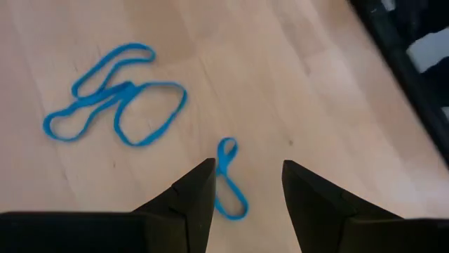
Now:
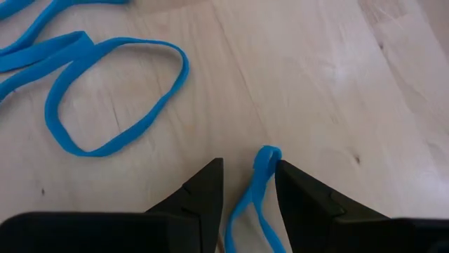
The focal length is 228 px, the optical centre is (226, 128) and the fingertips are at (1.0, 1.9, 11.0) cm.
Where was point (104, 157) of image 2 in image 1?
[143, 147]
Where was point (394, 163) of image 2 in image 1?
[315, 143]
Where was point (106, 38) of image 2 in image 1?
[141, 82]
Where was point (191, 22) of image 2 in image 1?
[187, 69]
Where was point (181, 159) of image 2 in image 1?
[185, 148]
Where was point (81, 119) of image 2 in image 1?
[130, 126]
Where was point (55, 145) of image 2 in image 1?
[119, 140]
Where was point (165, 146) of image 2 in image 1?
[176, 141]
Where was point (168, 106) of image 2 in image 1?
[176, 118]
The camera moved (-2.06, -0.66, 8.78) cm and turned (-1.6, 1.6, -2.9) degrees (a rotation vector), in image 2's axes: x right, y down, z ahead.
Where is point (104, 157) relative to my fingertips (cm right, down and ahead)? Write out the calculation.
Same point in image 1: (143, 147)
Lens distortion: small
With the camera's turn undone = (143, 147) rotated by (1.6, -1.6, 2.9) degrees = (135, 136)
Disparity in x = 135 − 104 = 31 px
Pixels from centre = 135 − 226 = -91 px
Depth = (focal length × move right − pixels from centre × move ahead) ÷ disparity = (228 × (-2.06) − (-91) × 8.78) ÷ 31 = (-469.68 − (-798.98)) ÷ 31 = 329.3 ÷ 31 = 10.6 cm
Right of the camera = (x − centre x) × depth ÷ focal length = (104 − 226) × 10.6 ÷ 228 = -5.7 cm
Down from the camera = (y − centre y) × depth ÷ focal length = (157 − 128) × 10.6 ÷ 228 = 1.3 cm
Offset = (right, down, depth) − fingertips = (-5.7, 1.3, 10.6) − (1.0, 1.9, 11.0) = (-6.7, -0.6, -0.4) cm
Between the fingers? no
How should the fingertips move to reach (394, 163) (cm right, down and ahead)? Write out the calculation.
Same point in image 1: (315, 143)
Lens distortion: small
With the camera's turn undone = (315, 143) rotated by (1.6, -1.6, 2.9) degrees = (307, 141)
Disparity in x = 307 − 394 = -87 px
Pixels from centre = 307 − 226 = 81 px
Depth = (focal length × move right − pixels from centre × move ahead) ÷ disparity = (228 × (-2.06) − 81 × 8.78) ÷ (-87) = (-469.68 − 711.18) ÷ (-87) = -1180.86 ÷ (-87) = 13.6 cm
Right of the camera ≈ 10.2 cm
Down from the camera ≈ 2.1 cm
Offset = (right, down, depth) − fingertips = (10.2, 2.1, 13.6) − (1.0, 1.9, 11.0) = (9.2, 0.2, 2.6) cm
Between the fingers? no
